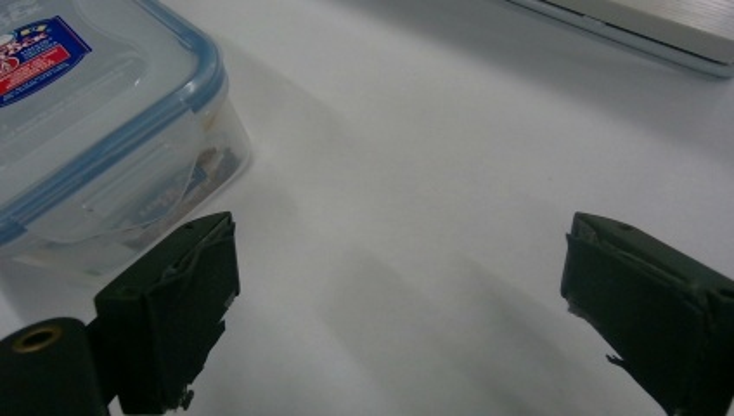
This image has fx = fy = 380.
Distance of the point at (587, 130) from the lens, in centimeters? It's 15.1cm away.
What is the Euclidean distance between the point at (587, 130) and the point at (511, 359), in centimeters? I'd say 9.6cm.
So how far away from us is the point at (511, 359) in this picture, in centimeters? The point at (511, 359) sits about 11.4cm away.
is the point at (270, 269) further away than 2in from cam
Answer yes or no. Yes.
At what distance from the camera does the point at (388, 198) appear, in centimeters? Approximately 14.4cm.
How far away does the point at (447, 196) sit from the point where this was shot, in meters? Maybe 0.142m.
